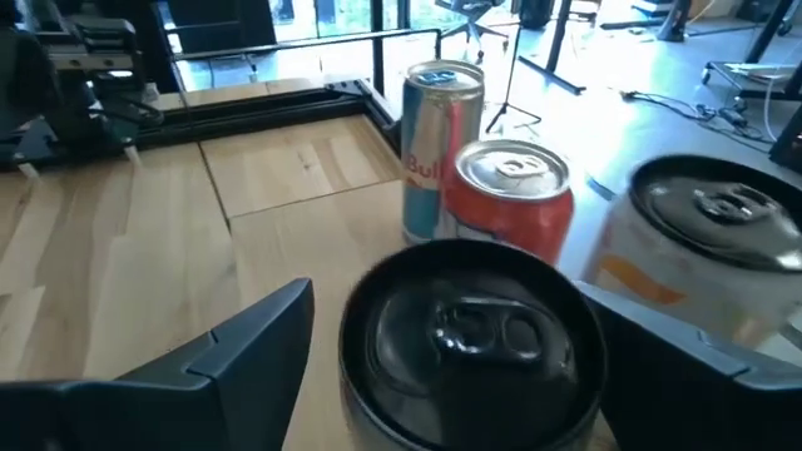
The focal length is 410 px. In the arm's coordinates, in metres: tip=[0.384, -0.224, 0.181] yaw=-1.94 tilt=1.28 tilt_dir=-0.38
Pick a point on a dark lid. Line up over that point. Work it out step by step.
Dark lid: pixel (474, 337)
Where the gripper would land: (448, 296)
Gap right in the picture ≈ 0.004 m
Gap up in the picture ≈ -0.021 m
Picture right, in the arm's axes = (cos(yaw), sin(yaw)) = (cos(-1.94), sin(-1.94)) = (-0.361, -0.933)
Picture up, in the arm's axes = (-sin(yaw), cos(yaw)) = (0.933, -0.361)
Move = gap right · picture right + gap up · picture up = 0.004 · (-0.361, -0.933) + (-0.021) · (0.933, -0.361) = (-0.021, 0.004) m
Target = tip + move = (0.384, -0.224) + (-0.021, 0.004) = (0.363, -0.220) m
Length of the move = √((-0.021)² + 0.004²) = 0.021 m
Lined up to begin with (within 0.02 m)? 0.021 ≥ 0.02, so no
